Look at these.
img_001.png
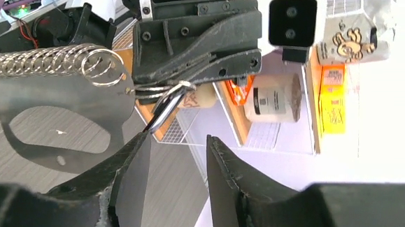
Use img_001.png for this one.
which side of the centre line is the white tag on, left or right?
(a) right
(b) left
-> a
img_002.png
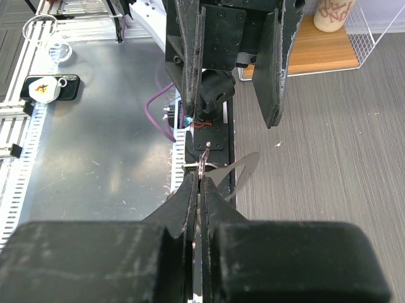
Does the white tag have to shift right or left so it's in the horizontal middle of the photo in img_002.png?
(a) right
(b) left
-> a
